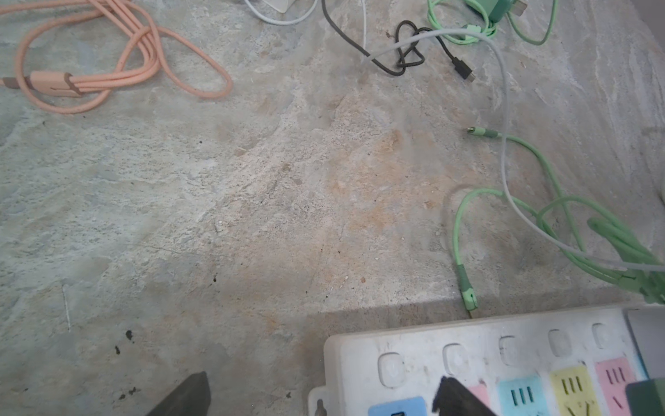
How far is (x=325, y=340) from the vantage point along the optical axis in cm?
17.1

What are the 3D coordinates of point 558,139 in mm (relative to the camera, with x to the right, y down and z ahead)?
(249, -70, 318)

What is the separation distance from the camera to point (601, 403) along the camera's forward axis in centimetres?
17.8

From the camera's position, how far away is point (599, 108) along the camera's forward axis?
1.193 feet

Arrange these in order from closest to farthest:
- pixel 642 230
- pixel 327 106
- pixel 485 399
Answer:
pixel 485 399 → pixel 327 106 → pixel 642 230

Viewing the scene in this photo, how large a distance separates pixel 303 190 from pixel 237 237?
2.25 inches

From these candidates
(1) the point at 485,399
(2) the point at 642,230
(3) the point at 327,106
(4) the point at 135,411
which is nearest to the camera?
(4) the point at 135,411

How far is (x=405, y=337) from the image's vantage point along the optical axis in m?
0.155

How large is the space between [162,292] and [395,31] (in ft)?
1.009

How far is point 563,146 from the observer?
1.034 feet

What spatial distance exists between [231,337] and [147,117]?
0.150 metres

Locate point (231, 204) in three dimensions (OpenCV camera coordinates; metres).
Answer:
(-0.069, -0.001, 0.185)

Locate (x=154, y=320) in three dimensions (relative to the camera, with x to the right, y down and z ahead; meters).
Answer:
(-0.100, 0.059, 0.148)

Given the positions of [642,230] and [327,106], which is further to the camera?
[642,230]

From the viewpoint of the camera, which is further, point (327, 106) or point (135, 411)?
point (327, 106)

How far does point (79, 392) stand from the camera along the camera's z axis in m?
0.128

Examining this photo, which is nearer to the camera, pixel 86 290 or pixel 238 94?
pixel 86 290

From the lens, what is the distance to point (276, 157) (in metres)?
0.208

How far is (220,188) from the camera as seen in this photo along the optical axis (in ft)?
0.613

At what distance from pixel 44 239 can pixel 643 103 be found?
2.132 feet

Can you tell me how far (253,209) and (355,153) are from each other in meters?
0.094

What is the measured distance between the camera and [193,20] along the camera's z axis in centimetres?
23.1

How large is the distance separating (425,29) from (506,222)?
0.205m
